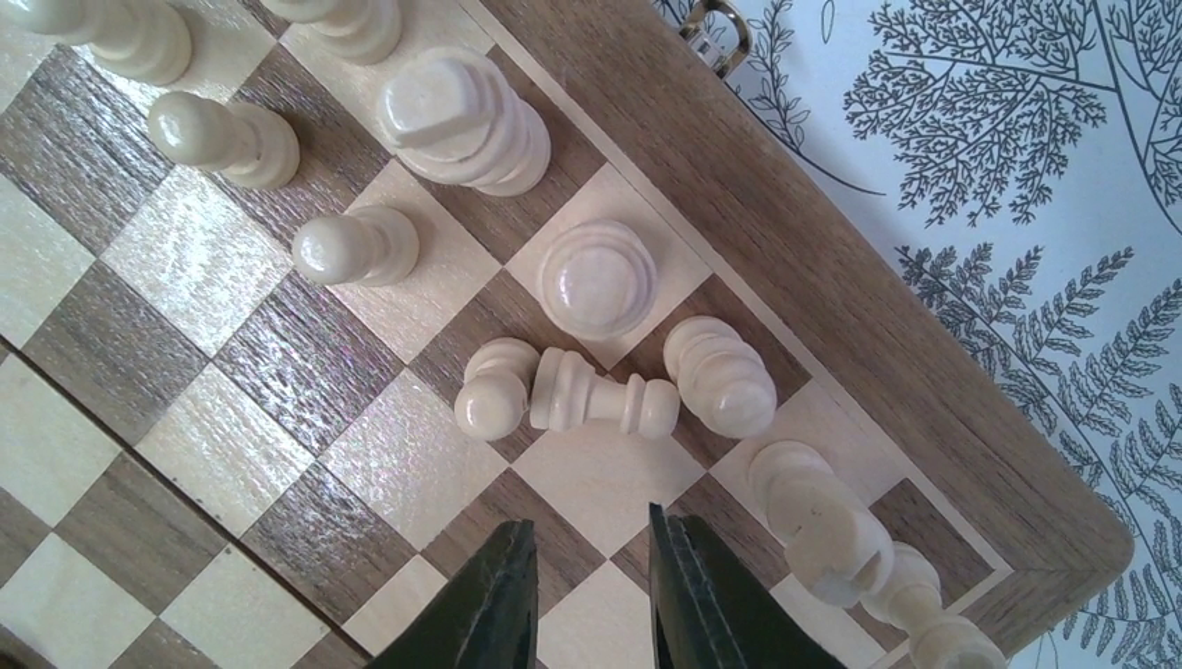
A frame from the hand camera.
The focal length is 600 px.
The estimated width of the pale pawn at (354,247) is 1.3cm.
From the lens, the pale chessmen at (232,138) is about 10.0cm away.
